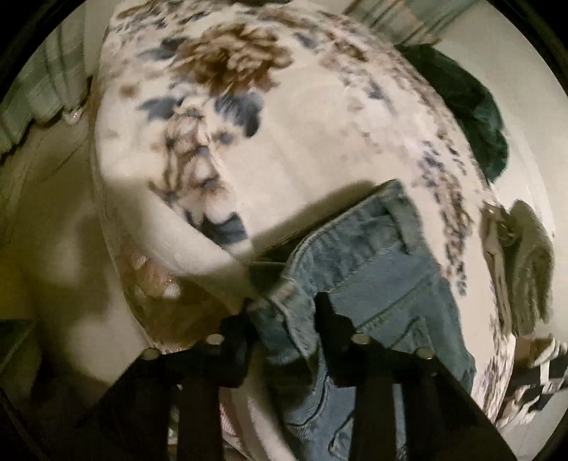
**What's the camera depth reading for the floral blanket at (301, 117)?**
The distance from the camera to the floral blanket at (301, 117) comes out to 15.7 centimeters.

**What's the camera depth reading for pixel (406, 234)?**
The distance from the camera to pixel (406, 234) comes out to 14.8 centimeters.

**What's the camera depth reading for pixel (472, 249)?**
The distance from the camera to pixel (472, 249) comes out to 24.2 centimeters.

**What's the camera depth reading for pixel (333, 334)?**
The distance from the camera to pixel (333, 334) comes out to 8.0 centimeters.

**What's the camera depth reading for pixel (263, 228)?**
The distance from the camera to pixel (263, 228) comes out to 12.8 centimeters.

